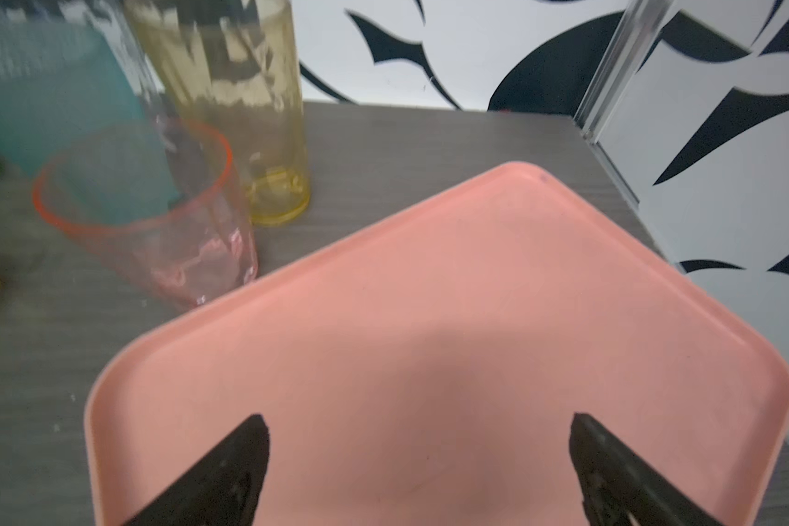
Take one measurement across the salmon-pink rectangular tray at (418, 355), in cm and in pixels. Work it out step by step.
True span: about 43.2 cm
Edges: (131, 344), (769, 344)
Span in pixels = 769 - 131 = 638 px
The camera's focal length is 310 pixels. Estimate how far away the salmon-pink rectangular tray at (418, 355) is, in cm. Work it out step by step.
Depth = focal length * true span / span in pixels = 310 * 43.2 / 638 = 21.0 cm
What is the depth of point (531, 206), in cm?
31.1
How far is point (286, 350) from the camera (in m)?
0.203
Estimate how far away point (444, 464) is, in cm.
17.4
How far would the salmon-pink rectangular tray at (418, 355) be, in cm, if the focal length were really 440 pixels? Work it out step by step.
Depth = focal length * true span / span in pixels = 440 * 43.2 / 638 = 29.8 cm
